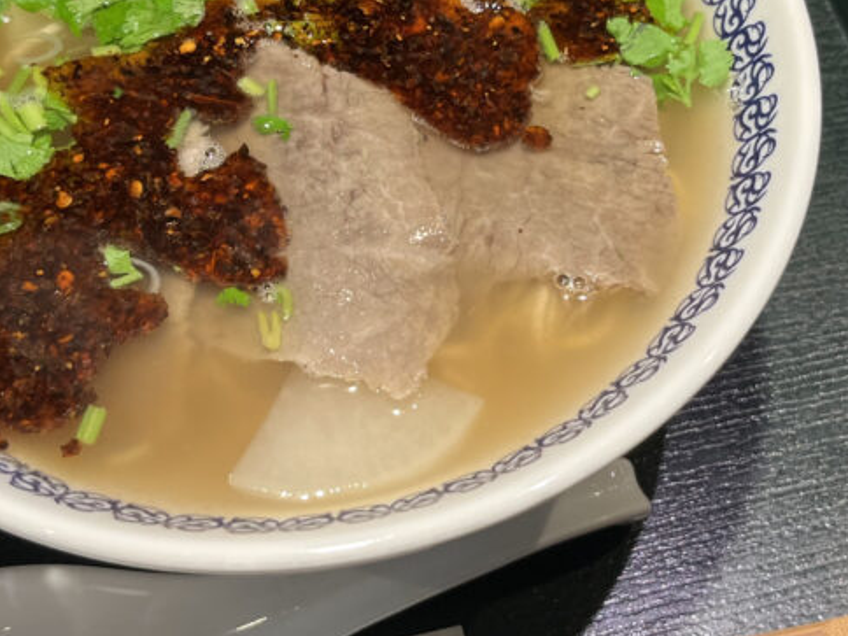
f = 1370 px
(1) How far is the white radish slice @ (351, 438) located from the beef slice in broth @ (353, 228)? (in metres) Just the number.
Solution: 0.046
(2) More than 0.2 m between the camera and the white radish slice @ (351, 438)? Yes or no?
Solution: yes
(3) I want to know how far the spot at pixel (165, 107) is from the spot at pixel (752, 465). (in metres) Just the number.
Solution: 0.152
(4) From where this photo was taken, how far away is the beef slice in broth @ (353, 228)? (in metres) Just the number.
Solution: 0.290
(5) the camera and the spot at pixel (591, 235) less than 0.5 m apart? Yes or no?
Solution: yes
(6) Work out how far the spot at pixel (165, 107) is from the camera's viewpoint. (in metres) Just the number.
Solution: 0.293
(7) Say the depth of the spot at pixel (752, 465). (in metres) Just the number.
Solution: 0.309
